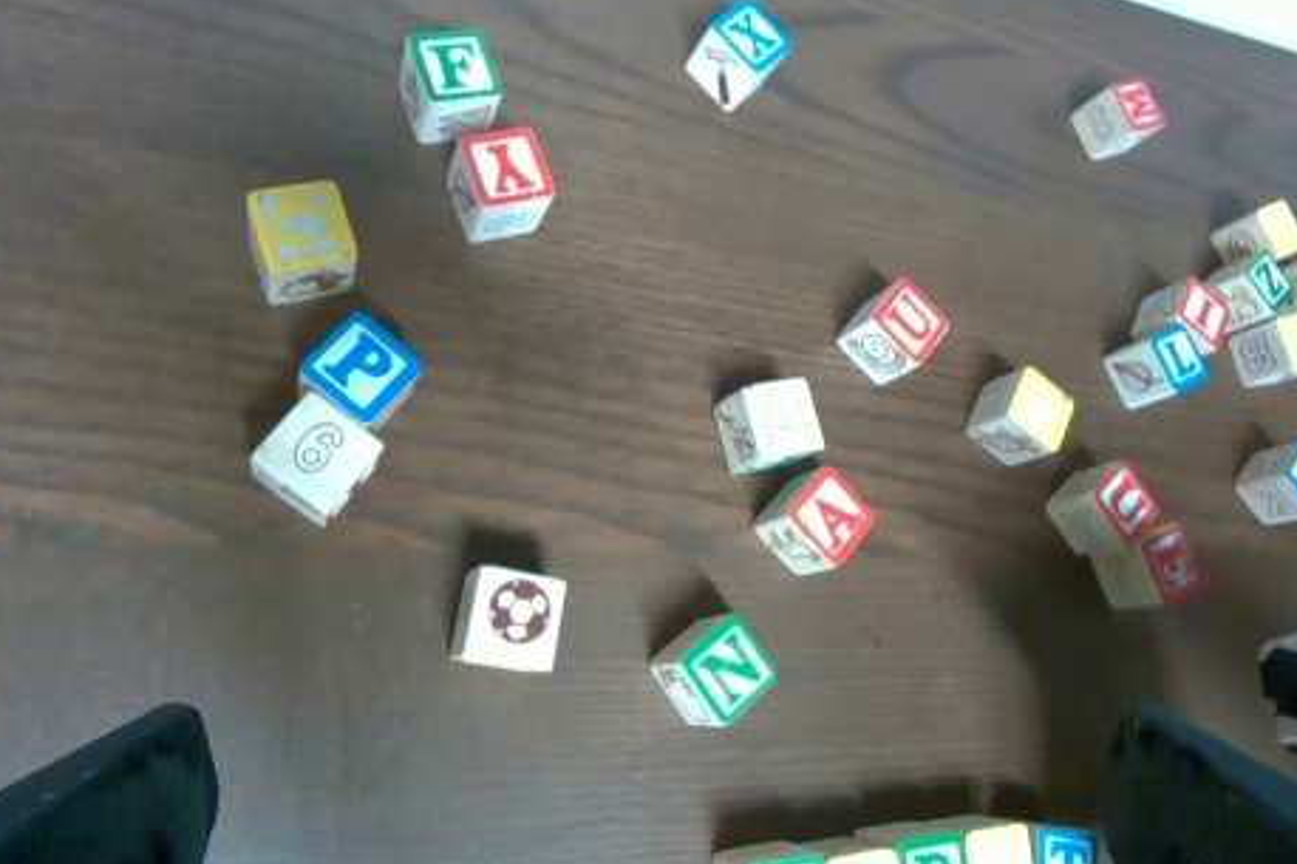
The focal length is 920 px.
Operator: Which way, rightward or leftward in the camera's view, must the pale block at pixel column 513, row 601 be slid to knock into the yellow block at pixel column 298, row 225?
Robot: leftward
Operator: To give the pale block at pixel column 513, row 601 more sideways clearance from the yellow block at pixel column 298, row 225, which way should the pale block at pixel column 513, row 601 be slid in the image, right or left?
Robot: right
Operator: If each object's y is its pixel distance from the top edge of the image, which is nearer zero, the blue-marked block at pixel column 363, row 366 or the yellow block at pixel column 298, row 225?
Robot: the yellow block
